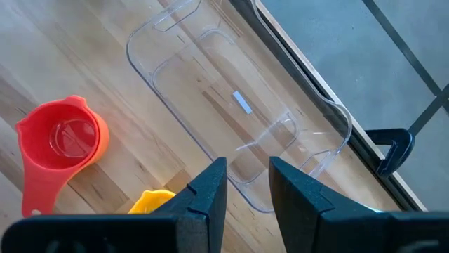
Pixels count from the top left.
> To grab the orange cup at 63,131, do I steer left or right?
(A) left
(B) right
(A) left
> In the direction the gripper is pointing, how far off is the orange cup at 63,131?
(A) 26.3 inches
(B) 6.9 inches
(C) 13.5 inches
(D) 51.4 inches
(B) 6.9 inches
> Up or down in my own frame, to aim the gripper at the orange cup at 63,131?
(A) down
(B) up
(A) down
